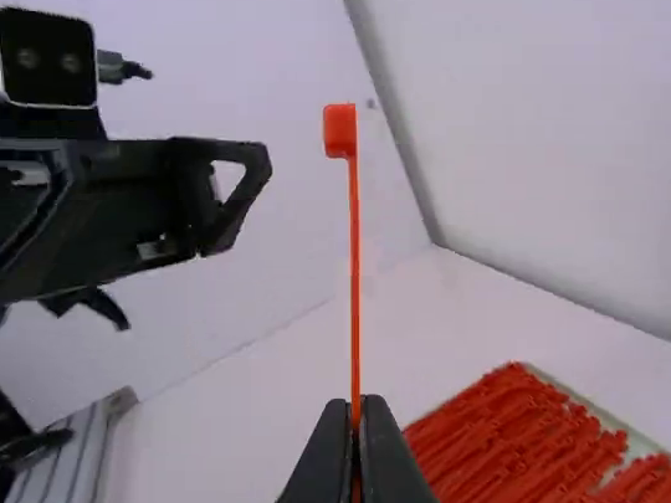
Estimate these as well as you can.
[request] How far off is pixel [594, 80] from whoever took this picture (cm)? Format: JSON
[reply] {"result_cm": 48.1}
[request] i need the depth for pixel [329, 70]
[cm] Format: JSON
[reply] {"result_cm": 84.7}
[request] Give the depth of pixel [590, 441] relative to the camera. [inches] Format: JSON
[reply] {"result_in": 16.9}
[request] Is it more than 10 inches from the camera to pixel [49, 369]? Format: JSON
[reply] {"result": true}
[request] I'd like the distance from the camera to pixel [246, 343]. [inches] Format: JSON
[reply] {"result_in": 35.4}
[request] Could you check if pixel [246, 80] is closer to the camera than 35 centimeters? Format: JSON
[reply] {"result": false}
